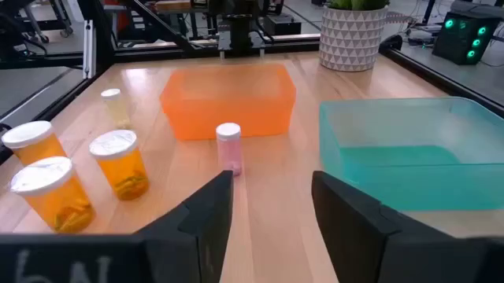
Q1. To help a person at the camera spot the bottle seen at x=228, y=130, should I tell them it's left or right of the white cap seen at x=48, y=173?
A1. Right

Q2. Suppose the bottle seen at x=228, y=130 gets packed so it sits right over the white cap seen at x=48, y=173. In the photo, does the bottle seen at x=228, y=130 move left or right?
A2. Left

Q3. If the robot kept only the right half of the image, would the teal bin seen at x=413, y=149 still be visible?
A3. Yes

